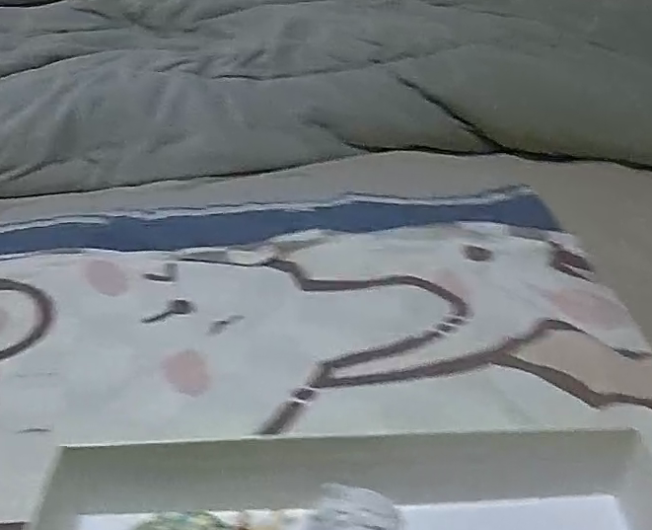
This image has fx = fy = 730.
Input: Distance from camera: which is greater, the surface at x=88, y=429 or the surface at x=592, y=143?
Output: The surface at x=592, y=143
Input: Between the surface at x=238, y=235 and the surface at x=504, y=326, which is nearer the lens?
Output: The surface at x=504, y=326
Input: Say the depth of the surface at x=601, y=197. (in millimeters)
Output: 769 millimeters
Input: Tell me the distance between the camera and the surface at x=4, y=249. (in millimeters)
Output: 598 millimeters
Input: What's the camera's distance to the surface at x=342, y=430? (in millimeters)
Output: 432 millimeters
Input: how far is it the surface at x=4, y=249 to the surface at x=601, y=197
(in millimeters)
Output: 604 millimeters
